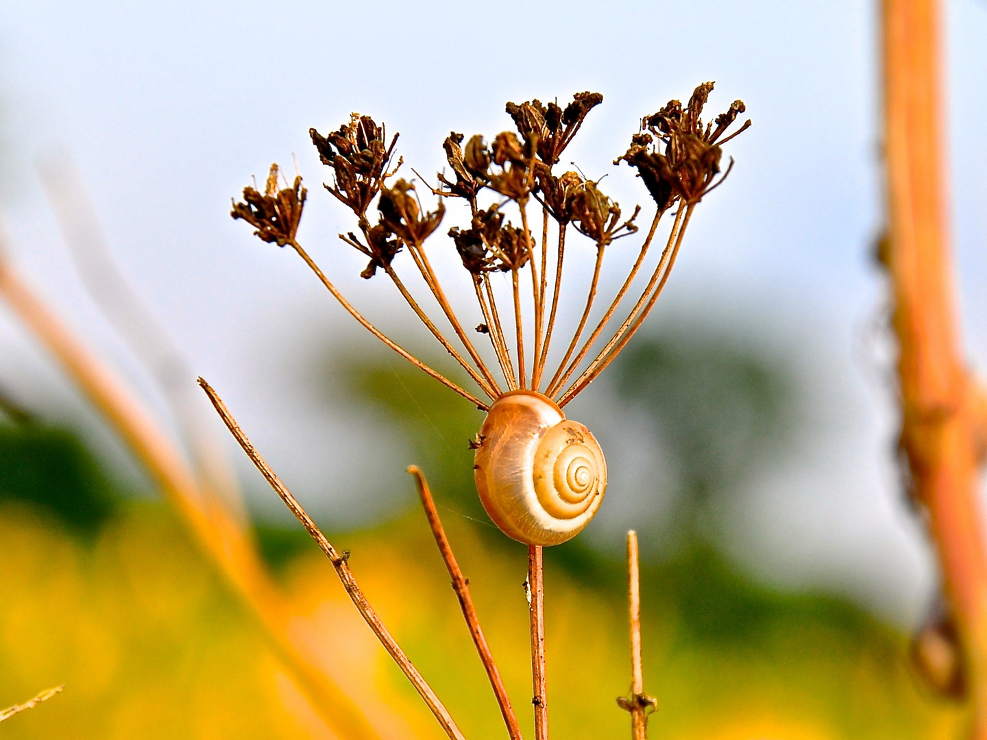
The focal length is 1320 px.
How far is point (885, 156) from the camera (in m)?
0.082
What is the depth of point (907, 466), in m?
0.084
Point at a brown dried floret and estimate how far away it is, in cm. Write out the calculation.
Position in the image: (681, 149)
Edge pixels: (650, 192), (735, 101)
Apparent span = √((735 - 650)² + (192 - 101)²) = 125 px
Actual span ≈ 1.1 cm
Distance from the camera = focal length × actual span / apparent span = 1320 × 1.1 / 125 = 11.6 cm
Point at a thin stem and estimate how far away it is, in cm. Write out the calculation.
Position in the image: (632, 329)
Edge pixels: (563, 405), (694, 203)
Apparent span = √((694 - 563)² + (405 - 203)²) = 241 px
Actual span ≈ 2.3 cm
Distance from the camera = focal length × actual span / apparent span = 1320 × 2.3 / 241 = 12.6 cm
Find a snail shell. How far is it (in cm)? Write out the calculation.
Position in the image: (538, 470)
Edge pixels: (508, 392), (563, 540)
Apparent span = √((563 - 508)² + (540 - 392)²) = 158 px
Actual span ≈ 1.4 cm
Distance from the camera = focal length × actual span / apparent span = 1320 × 1.4 / 158 = 11.7 cm
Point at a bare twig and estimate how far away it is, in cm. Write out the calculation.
Position in the image: (380, 333)
Edge pixels: (291, 244), (486, 410)
Apparent span = √((486 - 291)² + (410 - 244)²) = 256 px
Actual span ≈ 2.4 cm
Distance from the camera = focal length × actual span / apparent span = 1320 × 2.4 / 256 = 12.4 cm
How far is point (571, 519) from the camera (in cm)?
11.8
